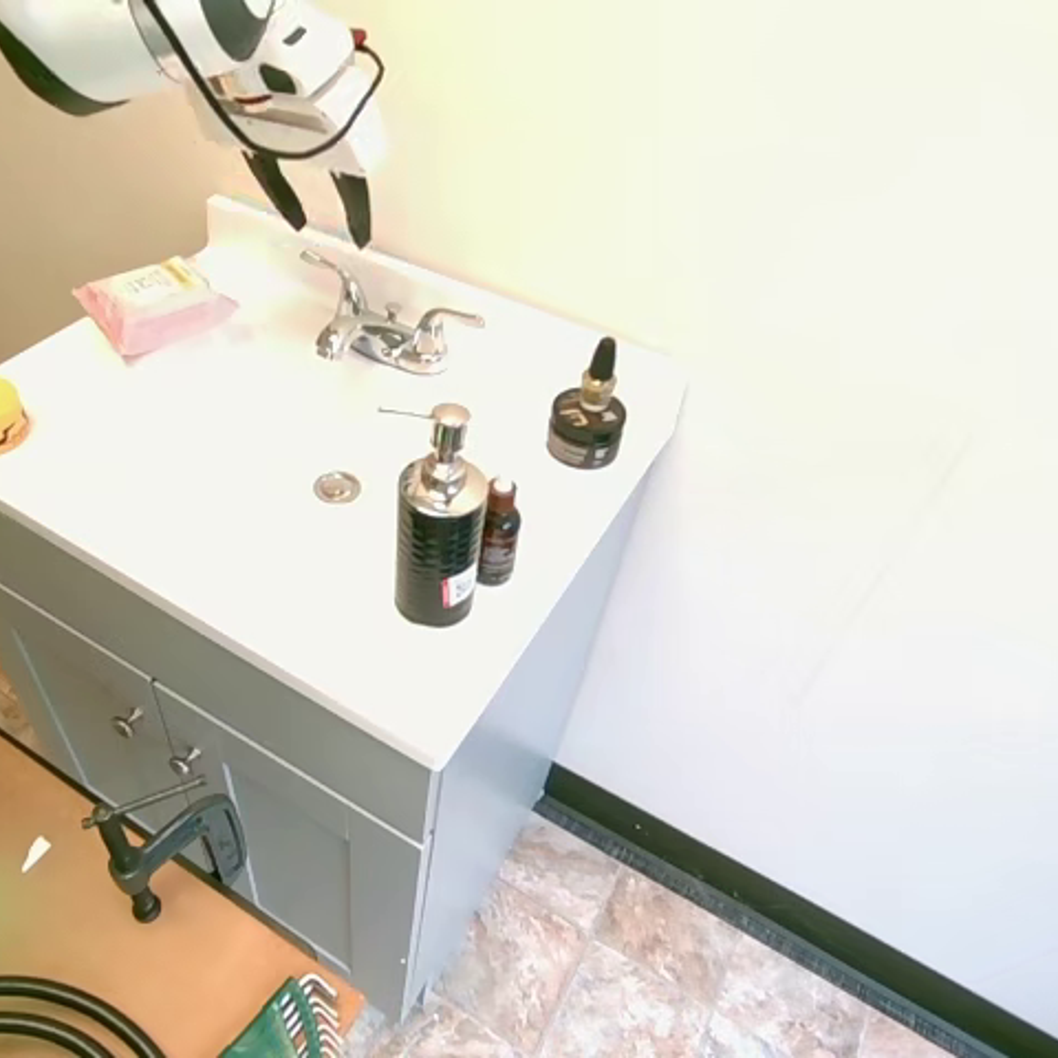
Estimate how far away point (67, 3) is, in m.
0.554
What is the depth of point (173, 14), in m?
0.547
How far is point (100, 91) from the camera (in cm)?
59.7
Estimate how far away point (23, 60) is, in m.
0.572
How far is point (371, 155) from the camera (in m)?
0.707
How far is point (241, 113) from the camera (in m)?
0.748
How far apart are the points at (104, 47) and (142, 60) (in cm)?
2.4
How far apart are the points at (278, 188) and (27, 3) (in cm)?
30.4
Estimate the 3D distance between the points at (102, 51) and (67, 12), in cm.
2.9
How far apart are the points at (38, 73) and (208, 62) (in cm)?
11.4
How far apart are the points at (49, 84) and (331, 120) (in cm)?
20.4
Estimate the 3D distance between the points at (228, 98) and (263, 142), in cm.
4.4
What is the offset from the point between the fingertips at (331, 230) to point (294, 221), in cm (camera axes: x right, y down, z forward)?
-3.8, -1.2, 1.0
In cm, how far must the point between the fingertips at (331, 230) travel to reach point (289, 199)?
4.9
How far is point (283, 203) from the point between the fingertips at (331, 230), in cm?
5.2
